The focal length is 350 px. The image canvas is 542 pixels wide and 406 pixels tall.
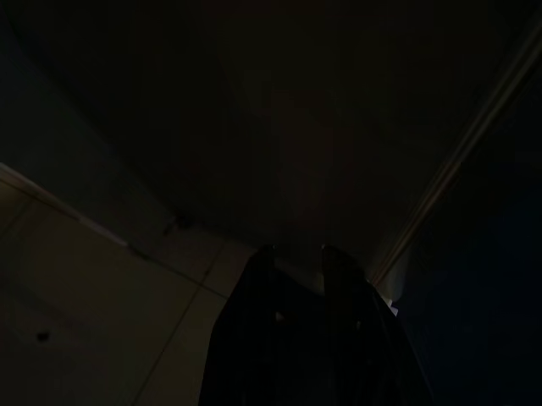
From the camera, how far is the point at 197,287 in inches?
25.23

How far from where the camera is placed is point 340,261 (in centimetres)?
10.0
